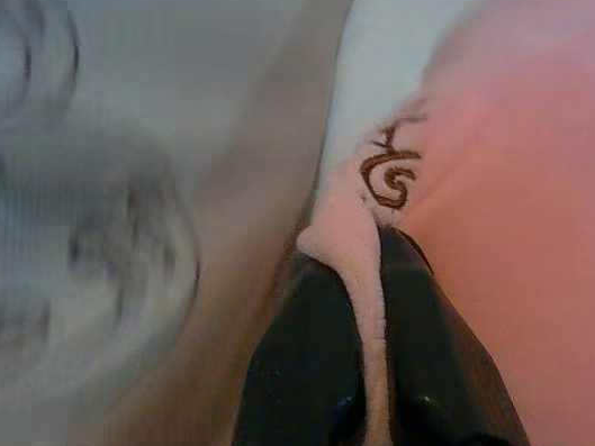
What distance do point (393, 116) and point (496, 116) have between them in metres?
0.025

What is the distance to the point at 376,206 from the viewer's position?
0.307 ft

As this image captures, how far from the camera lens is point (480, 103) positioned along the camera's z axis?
111 mm

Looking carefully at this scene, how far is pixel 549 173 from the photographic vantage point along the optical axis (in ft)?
0.309

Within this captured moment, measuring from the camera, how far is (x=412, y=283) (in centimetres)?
7.0

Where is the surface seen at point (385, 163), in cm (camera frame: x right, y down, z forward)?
(2.0, -1.3, 10.4)

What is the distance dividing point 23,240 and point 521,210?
96 millimetres

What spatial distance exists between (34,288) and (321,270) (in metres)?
0.051

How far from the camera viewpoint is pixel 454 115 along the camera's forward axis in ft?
0.363

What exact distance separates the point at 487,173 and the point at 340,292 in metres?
0.054

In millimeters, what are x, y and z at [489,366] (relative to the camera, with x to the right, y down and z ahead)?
(26, 20, 63)

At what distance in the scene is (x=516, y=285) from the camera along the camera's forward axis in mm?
85

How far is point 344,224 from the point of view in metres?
0.080

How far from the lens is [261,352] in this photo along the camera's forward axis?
6.5 cm

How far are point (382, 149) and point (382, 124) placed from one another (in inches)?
0.52

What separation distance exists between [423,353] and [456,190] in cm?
5.3

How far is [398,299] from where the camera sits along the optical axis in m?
0.067

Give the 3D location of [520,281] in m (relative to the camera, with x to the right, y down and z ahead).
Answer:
(0.042, 0.011, 0.085)
